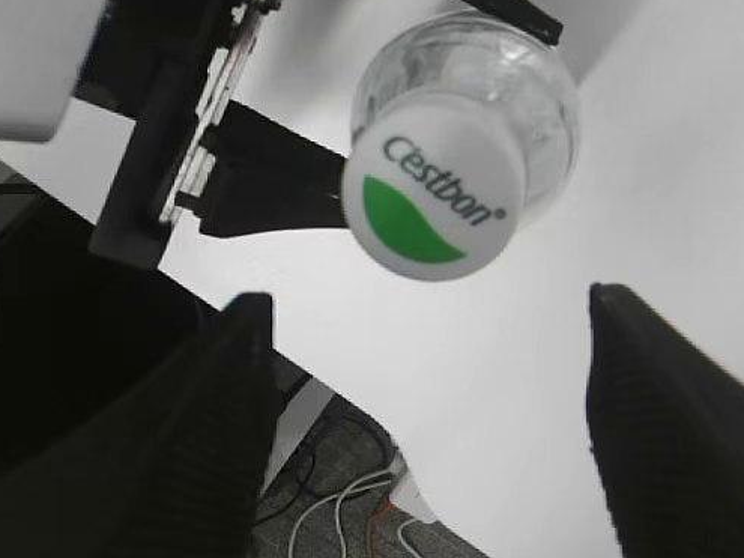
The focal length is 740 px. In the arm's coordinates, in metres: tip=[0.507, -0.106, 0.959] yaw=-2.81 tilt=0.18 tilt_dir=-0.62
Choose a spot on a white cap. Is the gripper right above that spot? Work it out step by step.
White cap: at (433, 179)
Going straight down, the gripper lands at: (469, 132)
Error right in the picture ≈ 0.000 m
Error up in the picture ≈ 0.024 m, ignoring height (the point only appears below the landing spot because of the viewpoint)
Picture right, in the arm's axes = (cos(yaw), sin(yaw)) = (cos(-2.81), sin(-2.81)) = (-0.946, -0.326)
Picture up, in the arm's axes = (-sin(yaw), cos(yaw)) = (0.326, -0.946)
Move = error right × picture right + error up × picture up = 0.000 × (-0.946, -0.326) + 0.024 × (0.326, -0.946) = (0.008, -0.023) m
New position = tip + move = (0.507, -0.106) + (0.008, -0.023) = (0.515, -0.129) m
Distance to move = √(0.008² + (-0.023)²) = 0.024 m
Lined up (within 0.02 m)? 0.024 ≥ 0.02, so no
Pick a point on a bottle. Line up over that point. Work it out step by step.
Bottle: at (468, 107)
Going straight down, the gripper lands at: (469, 132)
Error right in the picture ≈ 0.005 m
Error up in the picture ≈ 0.036 m
Picture right, in the arm's axes = (cos(yaw), sin(yaw)) = (cos(-2.81), sin(-2.81)) = (-0.946, -0.326)
Picture up, in the arm's axes = (-sin(yaw), cos(yaw)) = (0.326, -0.946)
Move = error right × picture right + error up × picture up = 0.005 × (-0.946, -0.326) + 0.036 × (0.326, -0.946) = (0.007, -0.036) m
New position = tip + move = (0.507, -0.106) + (0.007, -0.036) = (0.514, -0.142) m
Distance to move = √(0.007² + (-0.036)²) = 0.037 m
Lined up to begin with (within 0.02 m)? 0.037 ≥ 0.02, so no
